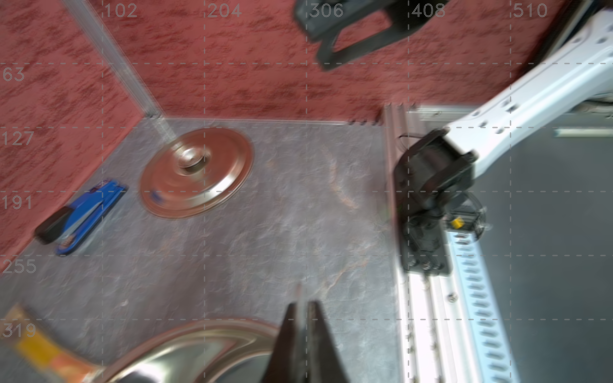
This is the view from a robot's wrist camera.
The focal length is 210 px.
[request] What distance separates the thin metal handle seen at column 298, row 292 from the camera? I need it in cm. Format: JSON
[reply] {"result_cm": 32.6}
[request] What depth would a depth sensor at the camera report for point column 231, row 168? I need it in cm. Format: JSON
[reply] {"result_cm": 48.6}
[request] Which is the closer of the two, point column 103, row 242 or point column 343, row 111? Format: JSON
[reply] {"result": "point column 103, row 242"}
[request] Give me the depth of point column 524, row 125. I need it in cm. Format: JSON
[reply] {"result_cm": 23.9}
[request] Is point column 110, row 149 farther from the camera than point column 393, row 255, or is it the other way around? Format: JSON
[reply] {"result": "point column 110, row 149"}
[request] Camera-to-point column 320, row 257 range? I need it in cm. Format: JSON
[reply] {"result_cm": 36.4}
